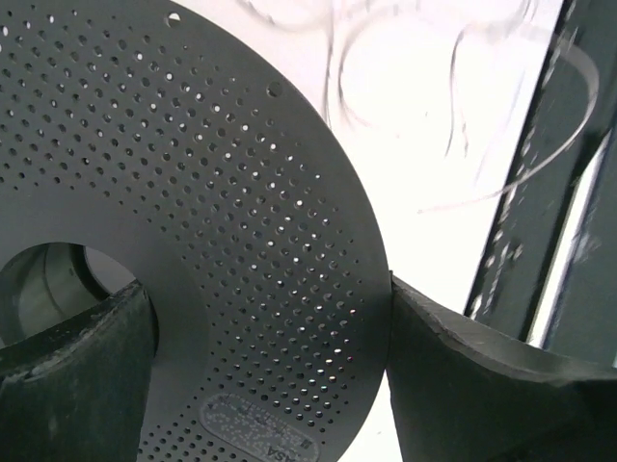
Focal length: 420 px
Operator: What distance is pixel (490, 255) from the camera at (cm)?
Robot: 29.3
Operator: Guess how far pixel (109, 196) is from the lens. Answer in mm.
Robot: 111
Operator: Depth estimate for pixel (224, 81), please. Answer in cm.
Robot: 10.4
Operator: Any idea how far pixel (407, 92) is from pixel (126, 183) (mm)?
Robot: 215
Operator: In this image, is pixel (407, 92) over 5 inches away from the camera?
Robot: Yes.
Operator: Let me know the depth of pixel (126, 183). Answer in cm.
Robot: 11.0
